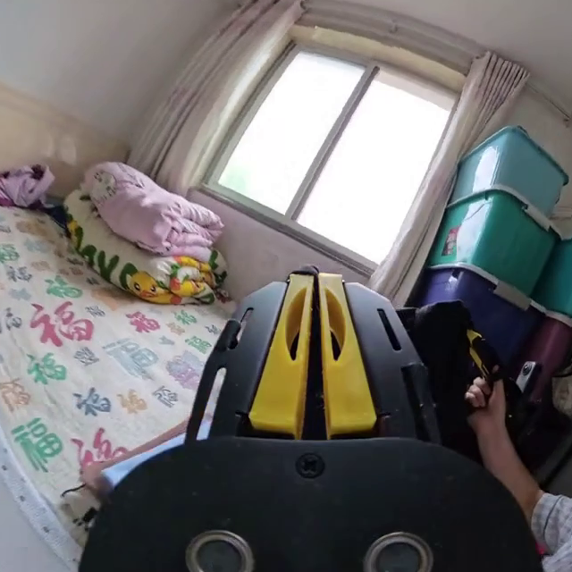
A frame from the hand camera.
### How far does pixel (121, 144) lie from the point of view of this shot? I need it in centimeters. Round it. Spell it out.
one hundred fifty-two centimetres

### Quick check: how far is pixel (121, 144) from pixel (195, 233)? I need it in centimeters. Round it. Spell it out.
one hundred thirty centimetres

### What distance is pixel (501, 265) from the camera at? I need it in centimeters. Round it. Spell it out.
sixty centimetres

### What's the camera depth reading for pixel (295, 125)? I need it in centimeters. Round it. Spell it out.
one hundred forty-seven centimetres

